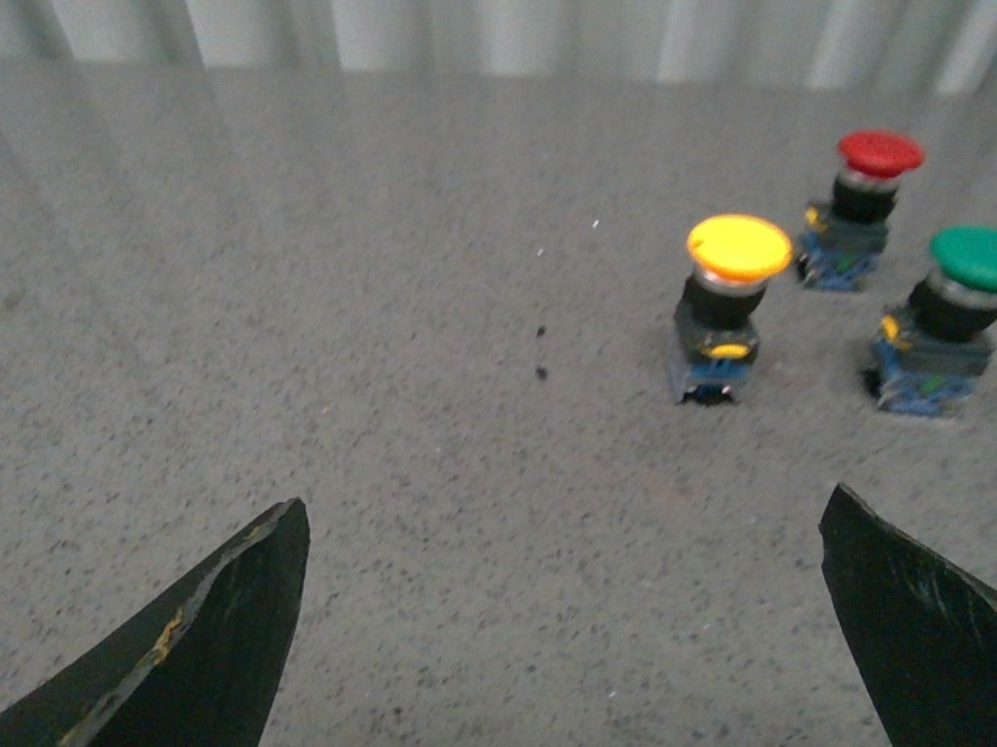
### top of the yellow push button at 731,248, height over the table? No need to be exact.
3 in

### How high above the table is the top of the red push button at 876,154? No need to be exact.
3 in

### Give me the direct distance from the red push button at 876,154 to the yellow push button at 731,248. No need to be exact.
5 in

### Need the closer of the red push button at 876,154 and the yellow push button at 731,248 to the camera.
the yellow push button

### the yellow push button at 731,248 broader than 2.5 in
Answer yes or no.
no

